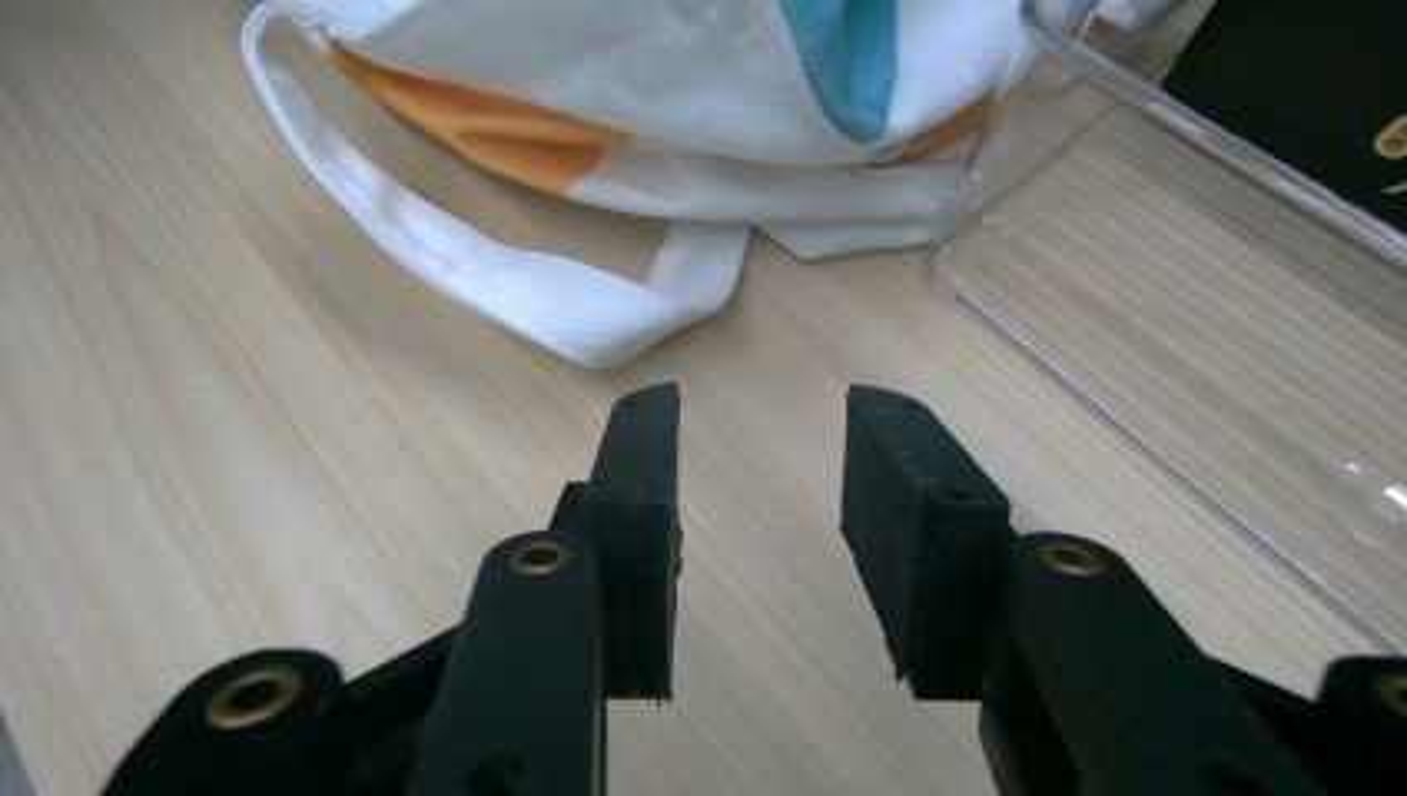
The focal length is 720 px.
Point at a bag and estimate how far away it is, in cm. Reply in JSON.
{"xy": [725, 117], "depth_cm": 14.6}
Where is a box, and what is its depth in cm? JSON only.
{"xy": [1186, 276], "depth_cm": 19.2}
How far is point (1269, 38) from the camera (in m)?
0.18
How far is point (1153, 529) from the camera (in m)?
0.16
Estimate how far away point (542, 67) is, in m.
0.15
